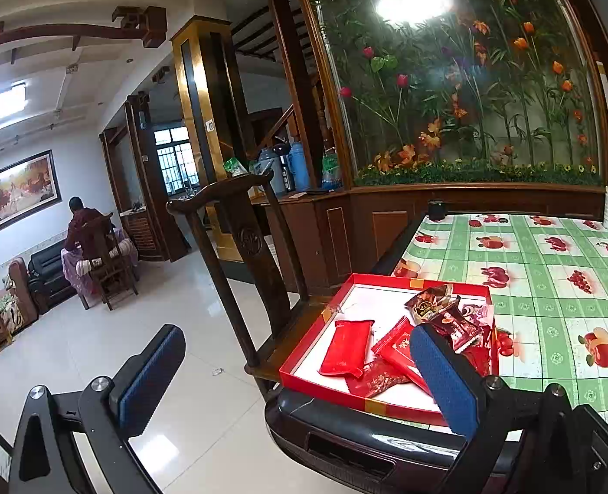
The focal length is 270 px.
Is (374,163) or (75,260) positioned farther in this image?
(75,260)

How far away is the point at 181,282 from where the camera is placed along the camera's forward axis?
2774mm

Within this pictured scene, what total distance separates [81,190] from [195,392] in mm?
4479

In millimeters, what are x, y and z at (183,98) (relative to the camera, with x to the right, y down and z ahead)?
(-1128, -1407, 2064)

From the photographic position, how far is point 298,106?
1636mm

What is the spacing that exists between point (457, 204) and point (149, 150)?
3.741 meters

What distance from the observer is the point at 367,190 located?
1.626 metres

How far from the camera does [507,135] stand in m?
1.103

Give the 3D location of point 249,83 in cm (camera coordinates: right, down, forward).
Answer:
(-101.1, -308.5, 427.9)

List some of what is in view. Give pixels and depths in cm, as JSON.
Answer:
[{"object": "small black cup", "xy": [436, 208], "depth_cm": 80.5}, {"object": "dark wooden chair", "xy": [245, 241], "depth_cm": 77.2}, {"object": "shallow red box", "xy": [310, 347], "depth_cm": 35.4}]

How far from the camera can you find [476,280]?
1.477 feet

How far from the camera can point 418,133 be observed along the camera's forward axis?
1379 millimetres

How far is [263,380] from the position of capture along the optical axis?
0.728 metres

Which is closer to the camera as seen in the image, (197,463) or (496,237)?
(496,237)

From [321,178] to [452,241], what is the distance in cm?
131.3

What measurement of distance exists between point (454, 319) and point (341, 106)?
1605 mm

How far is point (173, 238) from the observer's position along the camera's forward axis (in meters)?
3.551

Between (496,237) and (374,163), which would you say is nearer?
(496,237)
